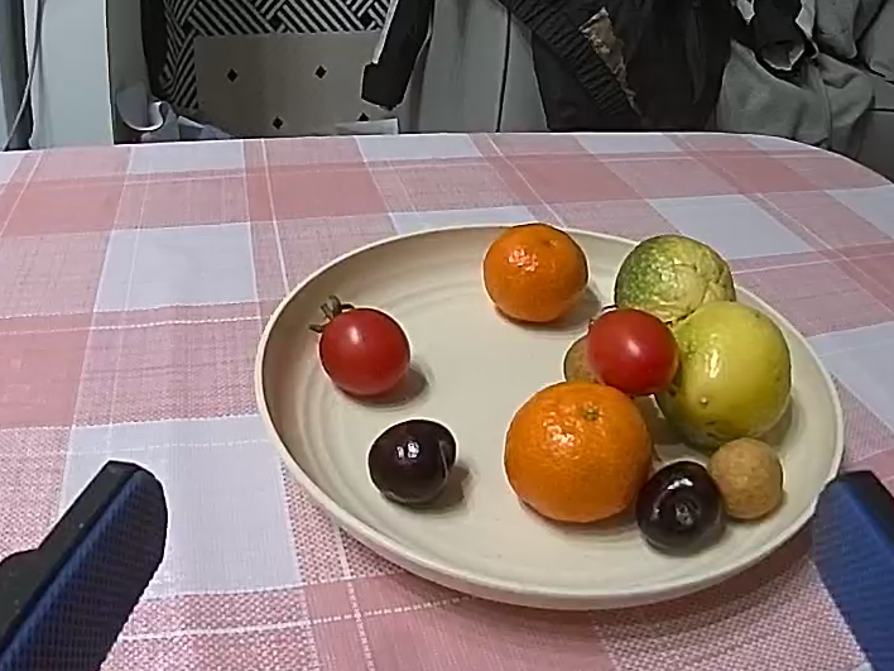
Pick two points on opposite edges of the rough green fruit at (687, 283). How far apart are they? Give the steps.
Physical size ≈ 4.4 cm
Edges: (624, 262), (734, 299)
Size in the image = sqrt((734 - 624)^2 + (299 - 262)^2) = 116 px
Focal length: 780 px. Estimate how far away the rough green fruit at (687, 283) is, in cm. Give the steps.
Depth = focal length * physical size / size in the image = 780 * 4.4 / 116 = 29.6 cm
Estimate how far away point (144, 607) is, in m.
0.179
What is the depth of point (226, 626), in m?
0.179
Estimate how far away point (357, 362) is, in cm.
25.3
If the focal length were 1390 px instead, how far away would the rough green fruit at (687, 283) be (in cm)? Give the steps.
Depth = focal length * physical size / size in the image = 1390 * 4.4 / 116 = 52.7 cm
